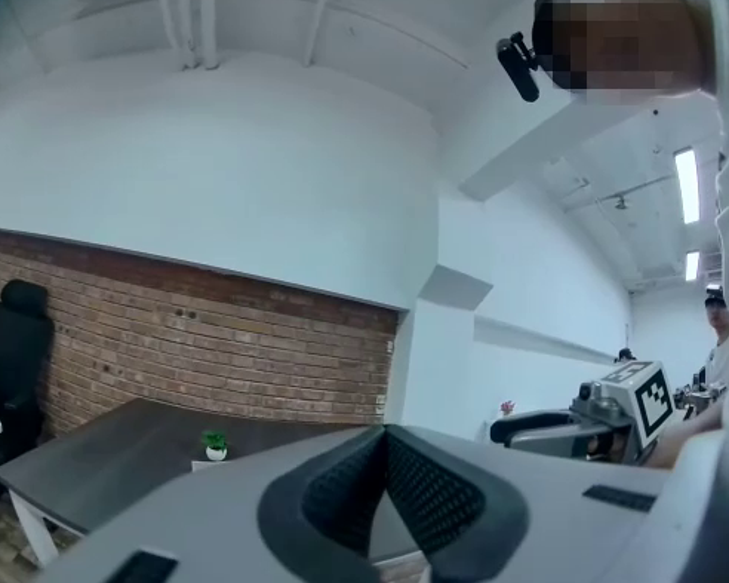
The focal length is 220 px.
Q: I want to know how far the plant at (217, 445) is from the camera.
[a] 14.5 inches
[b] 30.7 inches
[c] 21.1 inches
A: c
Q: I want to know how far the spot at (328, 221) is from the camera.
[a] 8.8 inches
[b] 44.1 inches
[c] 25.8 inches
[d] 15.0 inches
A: b
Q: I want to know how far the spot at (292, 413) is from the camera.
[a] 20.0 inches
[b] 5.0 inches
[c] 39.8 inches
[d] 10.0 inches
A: c
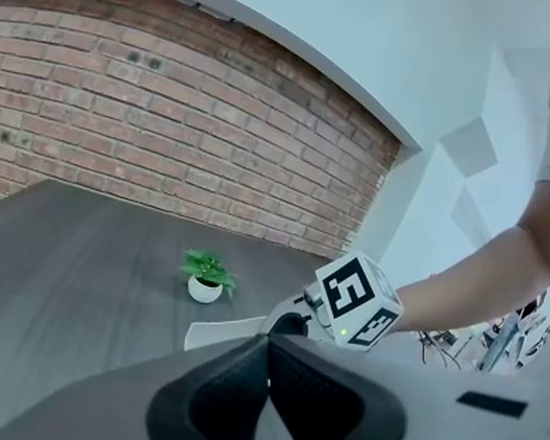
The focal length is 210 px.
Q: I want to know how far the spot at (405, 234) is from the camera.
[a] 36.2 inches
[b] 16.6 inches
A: a
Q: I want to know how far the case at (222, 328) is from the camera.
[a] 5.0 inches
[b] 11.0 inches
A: b
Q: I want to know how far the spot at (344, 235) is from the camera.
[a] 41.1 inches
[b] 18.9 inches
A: a
